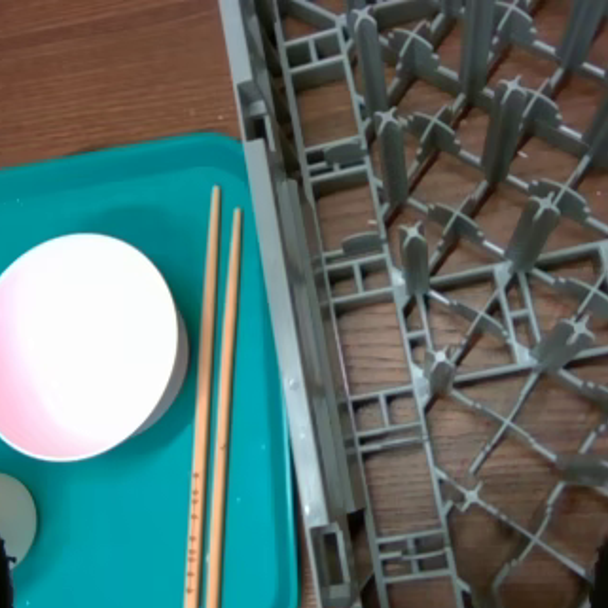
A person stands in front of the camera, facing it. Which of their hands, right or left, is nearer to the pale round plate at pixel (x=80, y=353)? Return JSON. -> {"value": "right"}
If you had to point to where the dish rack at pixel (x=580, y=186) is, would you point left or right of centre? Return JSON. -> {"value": "right"}
